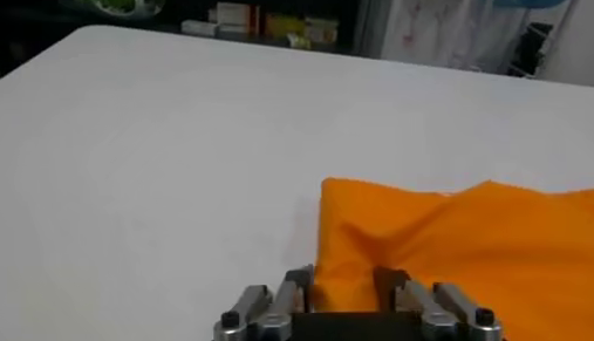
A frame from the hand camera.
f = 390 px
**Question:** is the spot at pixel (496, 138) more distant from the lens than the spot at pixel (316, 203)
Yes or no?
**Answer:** Yes

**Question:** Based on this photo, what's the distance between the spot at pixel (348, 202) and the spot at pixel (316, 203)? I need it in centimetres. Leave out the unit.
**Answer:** 3.0

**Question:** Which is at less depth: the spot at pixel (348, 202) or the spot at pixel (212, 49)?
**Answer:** spot at pixel (348, 202)

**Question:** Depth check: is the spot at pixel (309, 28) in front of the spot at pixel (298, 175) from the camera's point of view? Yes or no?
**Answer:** No

